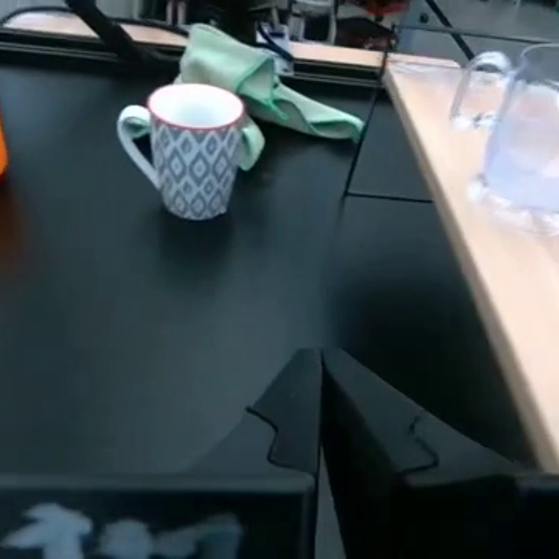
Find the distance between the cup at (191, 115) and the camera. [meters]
0.434 m.

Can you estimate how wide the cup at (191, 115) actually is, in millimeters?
111 mm.

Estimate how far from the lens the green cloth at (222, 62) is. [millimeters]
574 mm.

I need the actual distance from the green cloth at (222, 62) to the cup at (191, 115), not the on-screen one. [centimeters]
17.8 cm.

